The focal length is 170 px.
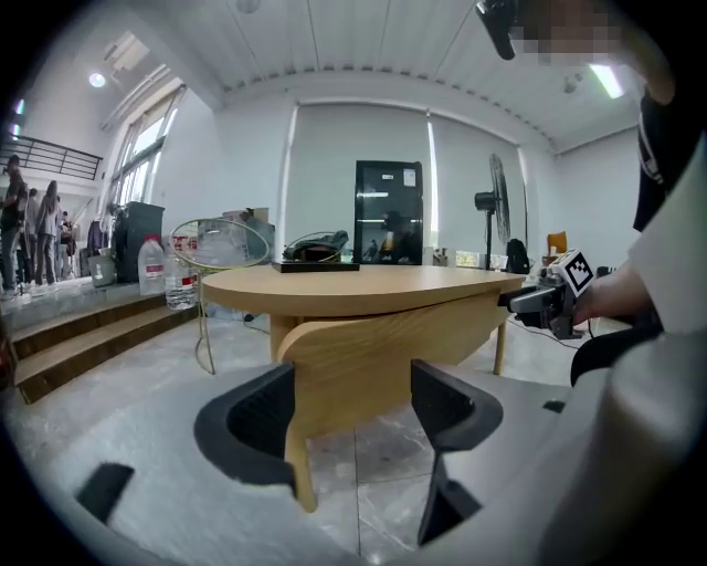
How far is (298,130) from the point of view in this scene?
162.9 centimetres

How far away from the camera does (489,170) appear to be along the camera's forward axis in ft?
5.66

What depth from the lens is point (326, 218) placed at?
177.7 centimetres

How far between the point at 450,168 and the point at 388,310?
2.51 metres

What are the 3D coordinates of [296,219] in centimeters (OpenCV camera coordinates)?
(-63.4, -70.1, 176.1)

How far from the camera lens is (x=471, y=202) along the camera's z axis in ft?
5.87

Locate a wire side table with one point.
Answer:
[221, 238]

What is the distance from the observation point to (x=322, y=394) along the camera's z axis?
0.12 metres

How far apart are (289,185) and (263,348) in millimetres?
1754

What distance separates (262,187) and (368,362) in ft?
6.67

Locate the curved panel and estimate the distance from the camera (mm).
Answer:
[375,354], 132 mm

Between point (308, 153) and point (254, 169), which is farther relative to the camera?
point (308, 153)

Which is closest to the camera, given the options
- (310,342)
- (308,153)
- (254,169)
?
(310,342)

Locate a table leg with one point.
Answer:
(296, 463)

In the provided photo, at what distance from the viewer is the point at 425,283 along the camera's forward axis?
0.18 m

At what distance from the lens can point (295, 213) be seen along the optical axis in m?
1.75

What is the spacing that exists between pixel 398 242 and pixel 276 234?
130.4 cm

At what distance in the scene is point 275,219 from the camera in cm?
158.5

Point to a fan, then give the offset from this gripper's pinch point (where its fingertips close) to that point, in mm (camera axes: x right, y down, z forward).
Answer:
(498, 203), offset (1215, -705, 945)

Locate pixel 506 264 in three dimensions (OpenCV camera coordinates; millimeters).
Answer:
(2239, -245, 1915)
